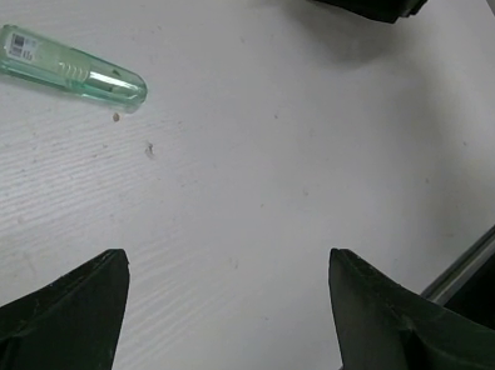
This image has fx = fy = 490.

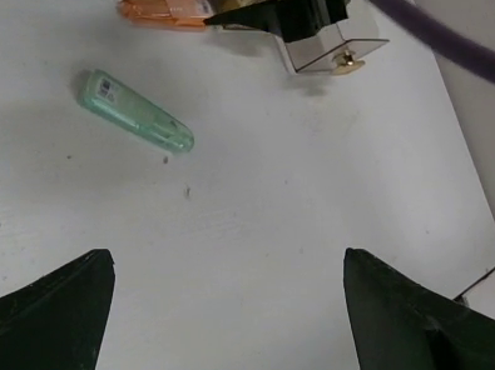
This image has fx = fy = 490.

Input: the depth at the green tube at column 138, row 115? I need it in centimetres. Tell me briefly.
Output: Close to 32.5 cm.
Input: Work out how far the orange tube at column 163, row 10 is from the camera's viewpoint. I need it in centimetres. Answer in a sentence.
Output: I'd estimate 37.3 cm.
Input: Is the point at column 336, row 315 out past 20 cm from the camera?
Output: yes
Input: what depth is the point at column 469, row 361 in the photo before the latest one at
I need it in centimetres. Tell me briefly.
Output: Maybe 6.1 cm.
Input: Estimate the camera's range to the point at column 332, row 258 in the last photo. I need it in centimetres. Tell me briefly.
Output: Maybe 44.0 cm.
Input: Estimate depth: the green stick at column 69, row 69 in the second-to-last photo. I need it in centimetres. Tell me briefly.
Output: Looks like 27.2 cm.
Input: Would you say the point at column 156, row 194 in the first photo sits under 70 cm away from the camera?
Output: yes
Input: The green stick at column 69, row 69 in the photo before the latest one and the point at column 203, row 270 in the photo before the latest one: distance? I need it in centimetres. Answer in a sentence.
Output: It's about 13.7 cm.
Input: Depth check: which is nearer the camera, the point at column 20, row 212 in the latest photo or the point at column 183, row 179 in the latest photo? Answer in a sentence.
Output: The nearer one is the point at column 20, row 212 in the latest photo.
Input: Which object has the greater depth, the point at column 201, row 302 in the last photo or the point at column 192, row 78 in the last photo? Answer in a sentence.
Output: The point at column 192, row 78 in the last photo is the more distant one.
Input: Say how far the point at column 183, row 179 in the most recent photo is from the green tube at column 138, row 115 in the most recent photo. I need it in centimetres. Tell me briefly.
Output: About 5.6 cm apart.
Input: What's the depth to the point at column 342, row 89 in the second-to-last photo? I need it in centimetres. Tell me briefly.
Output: Close to 42.1 cm.
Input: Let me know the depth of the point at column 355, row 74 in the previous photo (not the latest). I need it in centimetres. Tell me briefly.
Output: 43.8 cm, roughly.
